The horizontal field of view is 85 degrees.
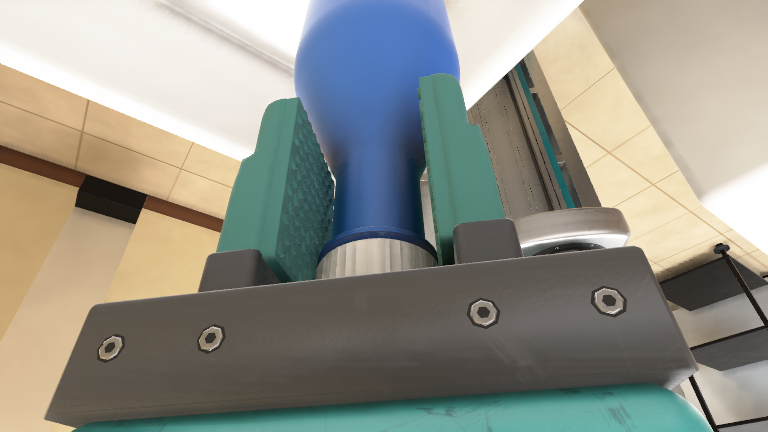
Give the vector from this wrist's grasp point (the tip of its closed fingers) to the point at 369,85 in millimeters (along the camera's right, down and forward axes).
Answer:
(-1, -16, 1)

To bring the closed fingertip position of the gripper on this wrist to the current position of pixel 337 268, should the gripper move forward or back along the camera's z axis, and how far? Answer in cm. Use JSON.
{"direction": "back", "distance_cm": 3.4}

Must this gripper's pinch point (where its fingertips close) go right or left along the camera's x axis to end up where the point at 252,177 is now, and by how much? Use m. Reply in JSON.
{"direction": "left", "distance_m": 0.027}

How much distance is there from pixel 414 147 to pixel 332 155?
0.085ft

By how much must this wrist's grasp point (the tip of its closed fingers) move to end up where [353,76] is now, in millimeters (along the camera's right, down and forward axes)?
(-6, -20, 3)

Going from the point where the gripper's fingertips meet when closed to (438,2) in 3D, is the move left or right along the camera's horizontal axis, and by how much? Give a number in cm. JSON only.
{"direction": "right", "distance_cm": 2.6}

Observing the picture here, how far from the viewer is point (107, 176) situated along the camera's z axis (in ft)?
6.218

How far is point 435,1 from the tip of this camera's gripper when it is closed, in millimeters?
73

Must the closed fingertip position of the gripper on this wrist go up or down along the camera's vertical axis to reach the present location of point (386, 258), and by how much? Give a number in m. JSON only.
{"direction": "down", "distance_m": 0.034}

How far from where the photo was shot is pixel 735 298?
280.9cm

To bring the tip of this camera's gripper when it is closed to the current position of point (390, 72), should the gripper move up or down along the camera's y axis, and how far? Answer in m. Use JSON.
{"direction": "up", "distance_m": 0.021}

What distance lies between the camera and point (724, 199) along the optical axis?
2.564ft

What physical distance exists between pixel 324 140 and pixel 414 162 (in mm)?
31

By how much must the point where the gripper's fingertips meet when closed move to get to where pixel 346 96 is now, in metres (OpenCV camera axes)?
(-0.008, -0.013, 0.002)

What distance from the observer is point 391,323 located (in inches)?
2.52

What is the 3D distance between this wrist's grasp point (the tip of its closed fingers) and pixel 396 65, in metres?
0.025

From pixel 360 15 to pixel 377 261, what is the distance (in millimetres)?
90

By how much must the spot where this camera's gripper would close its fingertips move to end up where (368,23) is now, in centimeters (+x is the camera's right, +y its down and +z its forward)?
(-0.1, -3.9, 0.9)

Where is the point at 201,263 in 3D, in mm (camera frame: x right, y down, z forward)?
(-861, 224, 1982)

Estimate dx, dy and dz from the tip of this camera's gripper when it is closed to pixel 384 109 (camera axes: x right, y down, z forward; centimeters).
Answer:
(0.4, -0.8, -0.2)
